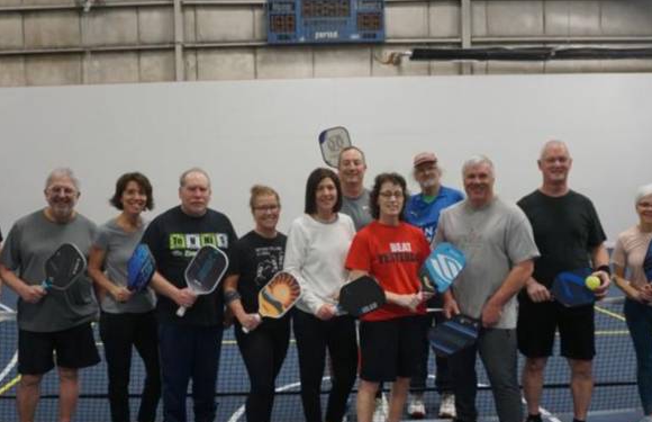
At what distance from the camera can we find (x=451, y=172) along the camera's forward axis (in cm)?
1433

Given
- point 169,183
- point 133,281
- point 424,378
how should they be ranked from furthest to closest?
1. point 169,183
2. point 424,378
3. point 133,281

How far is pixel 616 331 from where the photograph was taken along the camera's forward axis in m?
7.65

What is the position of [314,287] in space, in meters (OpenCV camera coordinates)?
(-0.08, 0.53, 3.95)

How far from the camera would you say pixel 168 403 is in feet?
13.1

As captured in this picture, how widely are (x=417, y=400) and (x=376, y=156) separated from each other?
9752mm

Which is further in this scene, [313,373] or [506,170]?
[506,170]

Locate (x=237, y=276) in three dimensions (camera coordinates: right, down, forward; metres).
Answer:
(-0.63, 0.46, 4.00)

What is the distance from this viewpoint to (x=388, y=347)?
156 inches

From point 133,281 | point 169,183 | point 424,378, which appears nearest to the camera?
point 133,281

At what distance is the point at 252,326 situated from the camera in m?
3.88

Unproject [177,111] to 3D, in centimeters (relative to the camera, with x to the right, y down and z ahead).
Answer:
(-366, -243, 1395)

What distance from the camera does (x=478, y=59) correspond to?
1453cm

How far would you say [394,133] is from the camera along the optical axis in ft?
46.8

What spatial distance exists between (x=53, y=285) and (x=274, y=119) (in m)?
10.7

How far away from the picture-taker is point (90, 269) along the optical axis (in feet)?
13.4

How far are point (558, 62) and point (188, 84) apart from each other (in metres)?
9.43

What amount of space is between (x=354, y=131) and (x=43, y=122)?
303 inches

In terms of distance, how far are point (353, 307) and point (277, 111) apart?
10956mm

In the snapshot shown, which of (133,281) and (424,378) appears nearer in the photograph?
(133,281)

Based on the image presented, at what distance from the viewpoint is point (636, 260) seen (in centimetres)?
429

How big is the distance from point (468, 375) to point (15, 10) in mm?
14644

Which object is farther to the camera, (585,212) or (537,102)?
(537,102)
